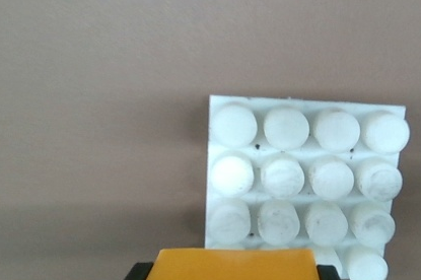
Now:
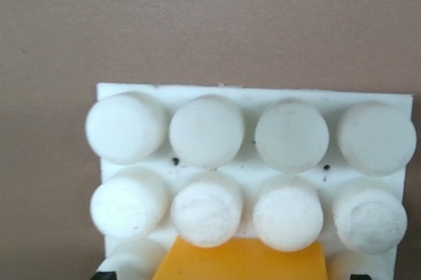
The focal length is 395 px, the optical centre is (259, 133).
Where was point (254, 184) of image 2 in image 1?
[308, 159]
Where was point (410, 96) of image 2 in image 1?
[404, 107]
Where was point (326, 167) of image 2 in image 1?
[351, 150]
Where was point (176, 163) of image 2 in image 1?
[257, 148]
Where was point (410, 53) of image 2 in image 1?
[405, 81]
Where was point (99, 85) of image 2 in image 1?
[212, 96]
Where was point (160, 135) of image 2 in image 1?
[257, 130]
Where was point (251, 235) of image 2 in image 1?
[306, 193]
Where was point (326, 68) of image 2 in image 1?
[355, 89]
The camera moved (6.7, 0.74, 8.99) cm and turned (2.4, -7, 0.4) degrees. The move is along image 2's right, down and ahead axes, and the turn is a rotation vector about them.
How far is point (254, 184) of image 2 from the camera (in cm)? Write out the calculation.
In image 1: (308, 159)
Lens distortion: small
With the camera's turn undone = (308, 159) rotated by (-2.4, 7, -0.4) degrees = (359, 176)
Disparity in x = 359 - 254 = 105 px
Pixels from centre = 359 - 259 = 100 px
Depth = (focal length × move right - pixels from centre × move ahead) / disparity = (395 × 6.7 - 100 × 8.99) / 105 = (2646.5 - 899) / 105 = 1747.5 / 105 = 16.6 cm
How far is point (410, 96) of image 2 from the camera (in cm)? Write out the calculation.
In image 1: (404, 107)
Lens distortion: small
With the camera's turn undone = (404, 107) rotated by (-2.4, 7, -0.4) degrees = (461, 121)
Disparity in x = 461 - 410 = 51 px
Pixels from centre = 461 - 259 = 202 px
Depth = (focal length × move right - pixels from centre × move ahead) / disparity = (395 × 6.7 - 202 × 8.99) / 51 = (2646.5 - 1815.98) / 51 = 830.52 / 51 = 16.3 cm
